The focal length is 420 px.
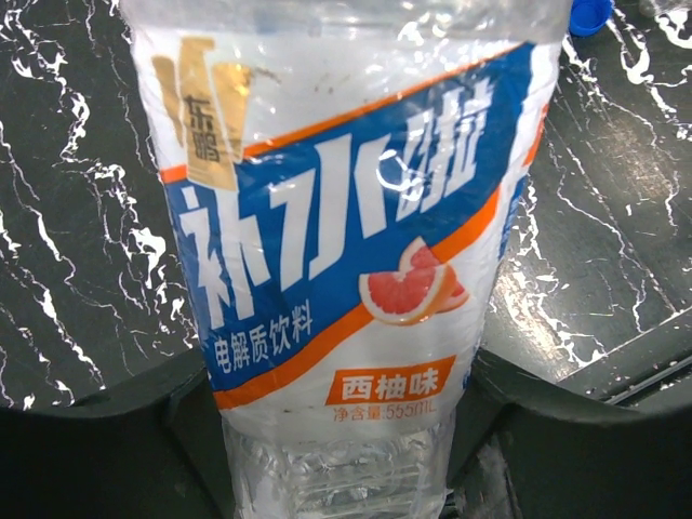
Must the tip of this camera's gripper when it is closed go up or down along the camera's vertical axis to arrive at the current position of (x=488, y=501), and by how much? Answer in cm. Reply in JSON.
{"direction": "down", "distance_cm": 2.4}

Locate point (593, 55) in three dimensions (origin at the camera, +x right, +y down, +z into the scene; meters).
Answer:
(0.197, -0.166, 0.334)

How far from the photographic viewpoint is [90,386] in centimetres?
40.8

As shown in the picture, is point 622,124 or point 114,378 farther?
point 114,378

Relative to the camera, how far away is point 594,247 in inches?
13.30

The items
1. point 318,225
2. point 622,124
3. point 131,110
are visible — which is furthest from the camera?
point 131,110

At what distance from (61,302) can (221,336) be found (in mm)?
428

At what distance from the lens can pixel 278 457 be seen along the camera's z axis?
85mm

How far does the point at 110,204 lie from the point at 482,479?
16.49 inches

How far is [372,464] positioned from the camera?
0.09 m

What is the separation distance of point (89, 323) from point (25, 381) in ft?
0.31

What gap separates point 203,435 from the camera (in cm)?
8.2

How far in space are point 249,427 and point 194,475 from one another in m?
0.01

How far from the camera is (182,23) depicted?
0.05 meters

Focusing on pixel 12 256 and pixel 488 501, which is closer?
pixel 488 501

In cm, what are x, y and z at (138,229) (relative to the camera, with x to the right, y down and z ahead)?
(-19.7, -3.2, 39.6)

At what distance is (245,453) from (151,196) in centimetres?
35.9

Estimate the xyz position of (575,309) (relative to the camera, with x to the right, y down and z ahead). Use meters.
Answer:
(0.186, 0.038, 0.341)

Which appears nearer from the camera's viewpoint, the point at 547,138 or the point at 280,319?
the point at 280,319

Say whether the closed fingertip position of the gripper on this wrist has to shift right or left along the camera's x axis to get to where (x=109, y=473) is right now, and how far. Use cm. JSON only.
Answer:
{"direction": "left", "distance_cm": 3.0}

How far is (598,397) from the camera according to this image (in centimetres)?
34.4

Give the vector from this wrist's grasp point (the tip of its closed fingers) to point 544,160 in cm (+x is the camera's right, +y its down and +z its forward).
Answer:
(16.2, -10.3, 19.3)

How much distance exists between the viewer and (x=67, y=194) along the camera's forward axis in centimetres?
40.6

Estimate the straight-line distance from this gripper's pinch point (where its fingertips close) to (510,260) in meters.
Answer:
0.24

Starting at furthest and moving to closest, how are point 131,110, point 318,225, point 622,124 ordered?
point 131,110 > point 622,124 > point 318,225

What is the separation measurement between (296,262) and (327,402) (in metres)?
0.03

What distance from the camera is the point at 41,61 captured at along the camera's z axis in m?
0.41
